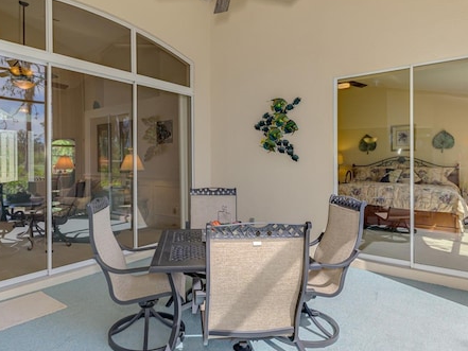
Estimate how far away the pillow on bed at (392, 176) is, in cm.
430.9
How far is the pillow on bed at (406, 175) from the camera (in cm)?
409.6
